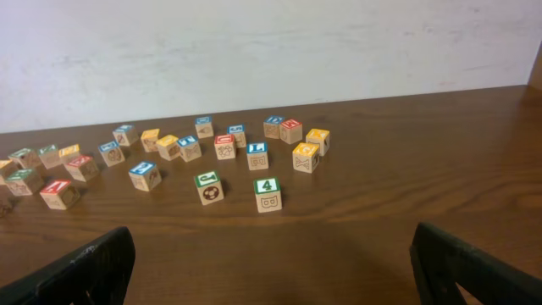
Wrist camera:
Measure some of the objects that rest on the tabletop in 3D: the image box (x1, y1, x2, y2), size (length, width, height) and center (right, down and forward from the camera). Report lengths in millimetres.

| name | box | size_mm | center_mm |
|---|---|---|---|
| wooden alphabet block | [253, 177, 282, 213] | [30, 22, 32] | [-3, 54, 341] |

